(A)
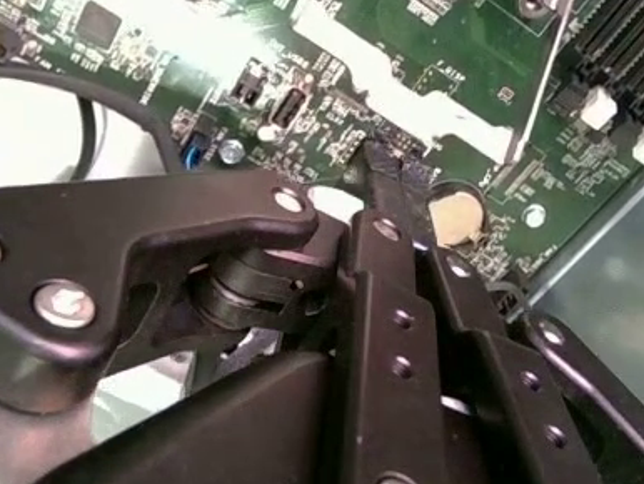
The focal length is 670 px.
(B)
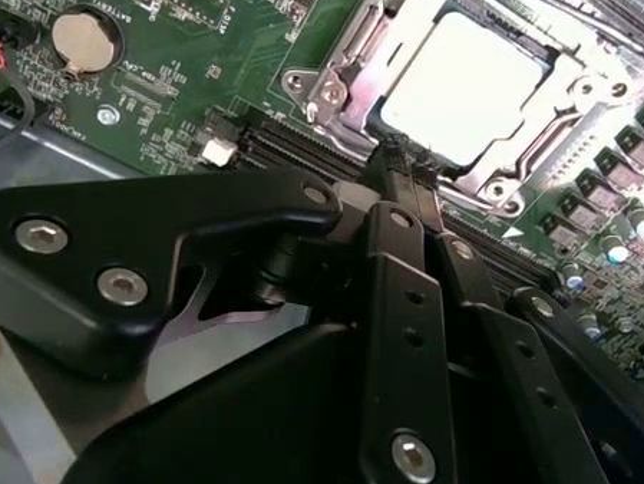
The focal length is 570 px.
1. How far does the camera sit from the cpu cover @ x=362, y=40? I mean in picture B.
17.6 cm.
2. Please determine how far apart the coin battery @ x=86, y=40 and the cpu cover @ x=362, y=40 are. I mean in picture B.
8.9 cm.
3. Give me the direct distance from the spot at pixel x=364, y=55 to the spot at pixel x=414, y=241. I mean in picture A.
8.2 cm.
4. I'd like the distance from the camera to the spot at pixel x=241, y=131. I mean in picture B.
19.0 cm.
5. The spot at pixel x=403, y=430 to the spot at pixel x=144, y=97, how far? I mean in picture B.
17.0 cm.
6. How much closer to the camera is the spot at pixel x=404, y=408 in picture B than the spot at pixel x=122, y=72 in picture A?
12.9 cm.
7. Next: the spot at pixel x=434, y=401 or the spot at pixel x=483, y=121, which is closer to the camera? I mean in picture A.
The spot at pixel x=434, y=401.
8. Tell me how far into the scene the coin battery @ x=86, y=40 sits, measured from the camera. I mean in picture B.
18.5 cm.
